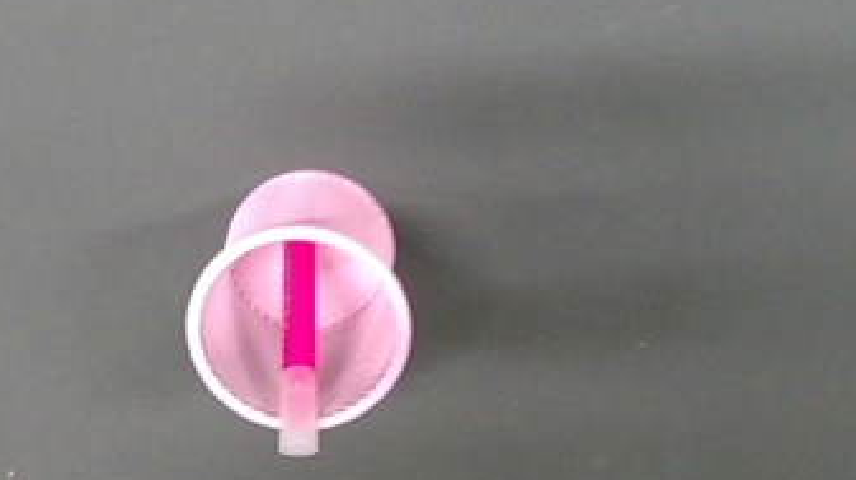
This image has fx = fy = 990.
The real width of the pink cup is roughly 9 cm.
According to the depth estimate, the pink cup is 44 cm from the camera.
